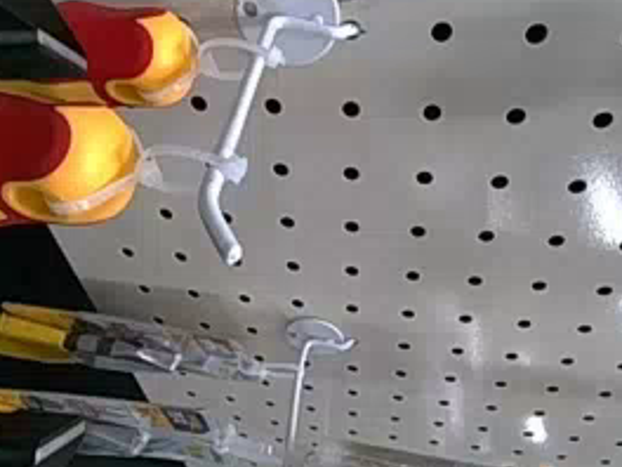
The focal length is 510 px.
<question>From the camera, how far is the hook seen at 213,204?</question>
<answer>Estimated at 0.103 meters.</answer>
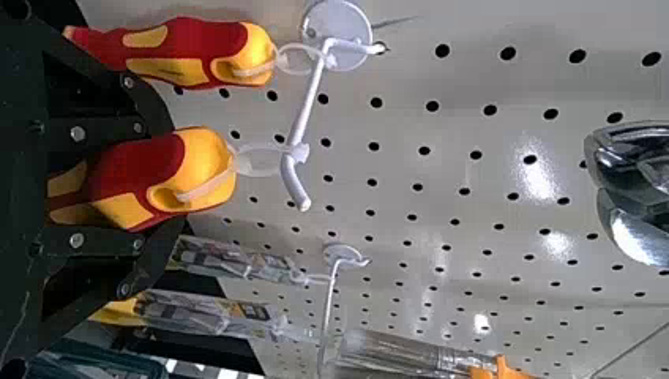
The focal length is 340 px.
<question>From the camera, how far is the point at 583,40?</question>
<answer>Estimated at 0.145 meters.</answer>
